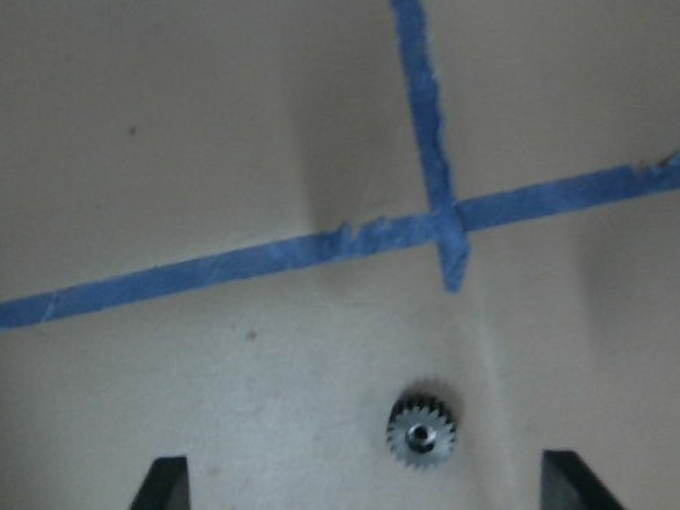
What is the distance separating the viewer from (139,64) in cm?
20.8

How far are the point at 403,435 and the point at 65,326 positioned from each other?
0.12 m

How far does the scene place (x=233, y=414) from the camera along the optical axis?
228mm

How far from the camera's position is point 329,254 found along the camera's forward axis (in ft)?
0.70

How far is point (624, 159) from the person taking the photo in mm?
196

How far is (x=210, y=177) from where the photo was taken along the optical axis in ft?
0.70

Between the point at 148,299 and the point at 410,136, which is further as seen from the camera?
the point at 148,299

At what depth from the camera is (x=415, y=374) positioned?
217mm

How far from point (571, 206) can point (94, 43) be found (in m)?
0.16

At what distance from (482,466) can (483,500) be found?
0.48 inches

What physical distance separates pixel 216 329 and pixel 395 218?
0.234 feet

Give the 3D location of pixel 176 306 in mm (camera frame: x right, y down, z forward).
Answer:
(-56, 18, 223)

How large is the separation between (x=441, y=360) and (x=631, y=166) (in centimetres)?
8.2

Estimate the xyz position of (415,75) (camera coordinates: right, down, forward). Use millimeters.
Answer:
(23, -54, 198)

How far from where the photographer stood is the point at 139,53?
0.681ft

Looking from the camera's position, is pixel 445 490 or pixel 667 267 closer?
pixel 667 267

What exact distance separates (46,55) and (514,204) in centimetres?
15.8

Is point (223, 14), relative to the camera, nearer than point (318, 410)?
Yes

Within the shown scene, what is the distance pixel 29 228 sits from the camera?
224mm

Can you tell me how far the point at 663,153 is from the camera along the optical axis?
194 mm

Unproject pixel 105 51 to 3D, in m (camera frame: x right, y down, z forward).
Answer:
(-0.076, -0.066, 0.209)
